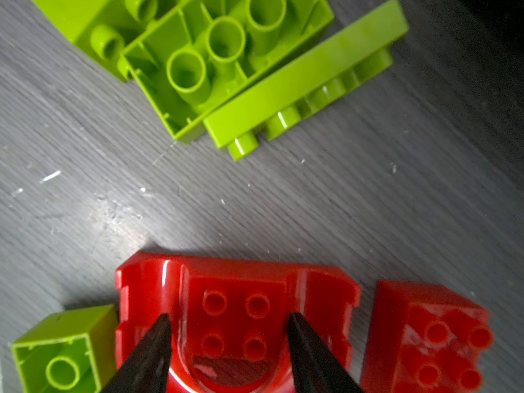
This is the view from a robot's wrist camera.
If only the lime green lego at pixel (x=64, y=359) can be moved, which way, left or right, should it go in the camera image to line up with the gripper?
Right
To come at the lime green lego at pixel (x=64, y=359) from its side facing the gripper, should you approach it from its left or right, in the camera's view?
Right
